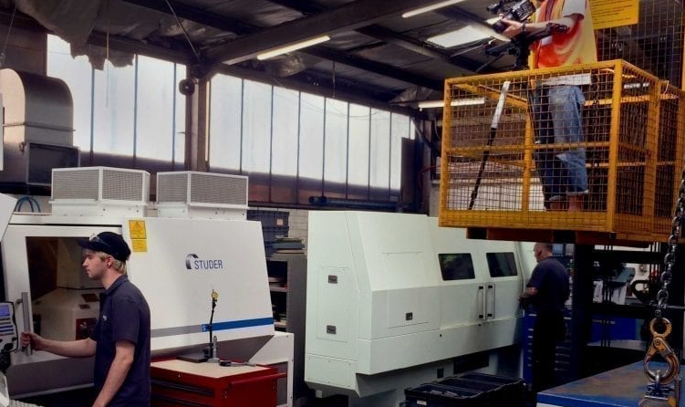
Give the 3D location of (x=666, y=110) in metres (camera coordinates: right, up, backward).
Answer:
(1.62, 0.46, -3.76)

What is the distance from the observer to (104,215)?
4.32m

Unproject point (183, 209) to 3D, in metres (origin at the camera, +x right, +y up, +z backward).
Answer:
(-1.02, -0.04, -4.80)

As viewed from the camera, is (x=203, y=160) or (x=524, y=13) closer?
(x=524, y=13)

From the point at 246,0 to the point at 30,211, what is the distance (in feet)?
13.9

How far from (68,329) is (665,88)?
3452 mm

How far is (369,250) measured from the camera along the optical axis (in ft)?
20.4

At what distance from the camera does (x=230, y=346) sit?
4877mm

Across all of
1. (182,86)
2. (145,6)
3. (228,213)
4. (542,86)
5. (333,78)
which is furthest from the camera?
(333,78)

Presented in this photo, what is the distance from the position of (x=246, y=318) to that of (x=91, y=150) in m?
4.80

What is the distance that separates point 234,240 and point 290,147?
23.4 feet

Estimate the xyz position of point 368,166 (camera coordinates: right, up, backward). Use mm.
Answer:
(482, 673, -13666)

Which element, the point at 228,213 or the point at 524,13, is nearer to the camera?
the point at 524,13

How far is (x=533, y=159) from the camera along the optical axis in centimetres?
355

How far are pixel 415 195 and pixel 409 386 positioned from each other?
7.79 meters

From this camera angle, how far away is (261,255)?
513cm

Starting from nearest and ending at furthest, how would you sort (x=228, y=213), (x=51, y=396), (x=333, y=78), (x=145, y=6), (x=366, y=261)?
(x=51, y=396)
(x=228, y=213)
(x=366, y=261)
(x=145, y=6)
(x=333, y=78)

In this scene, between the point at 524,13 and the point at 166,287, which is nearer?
the point at 524,13

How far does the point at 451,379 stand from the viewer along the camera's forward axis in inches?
255

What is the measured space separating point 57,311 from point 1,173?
1.23 m

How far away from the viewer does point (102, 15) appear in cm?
776

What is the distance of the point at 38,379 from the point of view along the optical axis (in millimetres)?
3919

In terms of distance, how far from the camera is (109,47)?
28.5 ft
